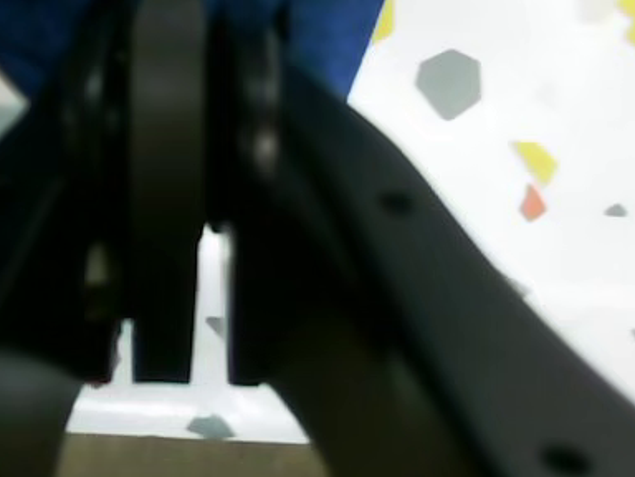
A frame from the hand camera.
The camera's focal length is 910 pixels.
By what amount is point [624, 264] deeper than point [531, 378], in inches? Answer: 5.8 inches
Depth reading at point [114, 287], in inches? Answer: 3.9 inches
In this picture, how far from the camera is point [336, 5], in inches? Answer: 5.3 inches
